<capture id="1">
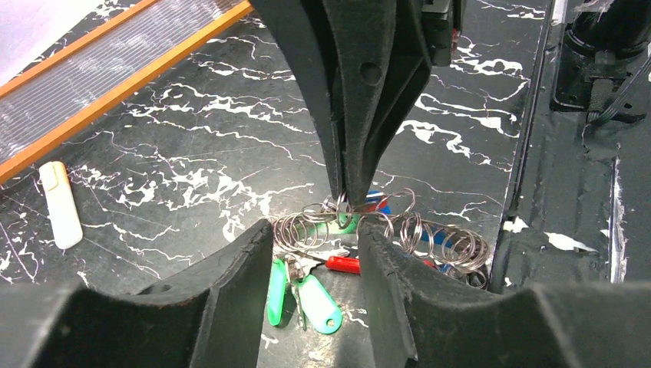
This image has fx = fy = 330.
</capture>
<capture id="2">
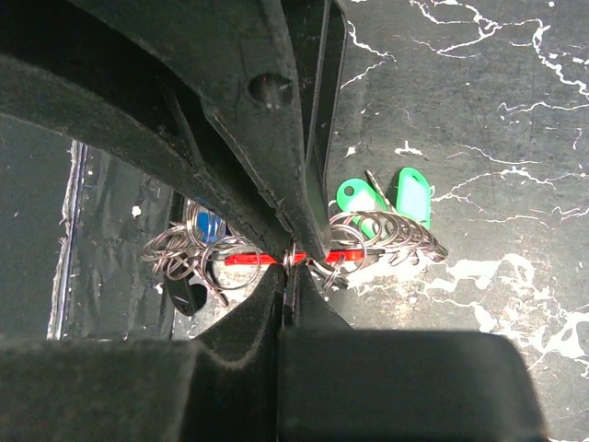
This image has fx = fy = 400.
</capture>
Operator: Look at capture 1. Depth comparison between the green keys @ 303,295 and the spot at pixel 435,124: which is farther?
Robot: spot at pixel 435,124
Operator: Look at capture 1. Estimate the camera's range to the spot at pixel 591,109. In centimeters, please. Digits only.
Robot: 28.1
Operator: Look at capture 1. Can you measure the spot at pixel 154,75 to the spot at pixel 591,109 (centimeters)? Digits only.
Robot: 46.4
